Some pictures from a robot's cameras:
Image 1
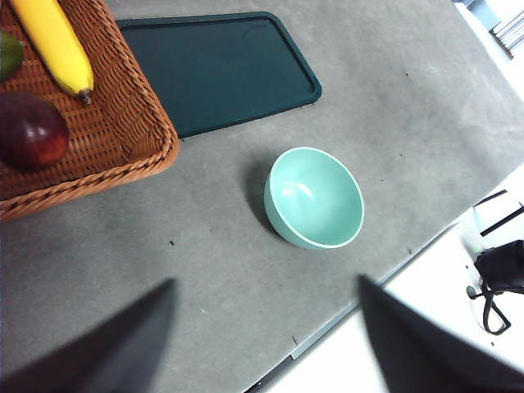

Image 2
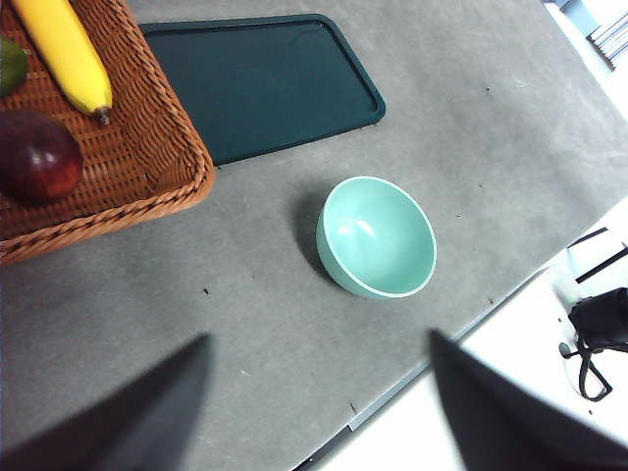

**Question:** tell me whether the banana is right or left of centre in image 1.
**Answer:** left

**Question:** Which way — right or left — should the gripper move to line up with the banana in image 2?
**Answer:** left

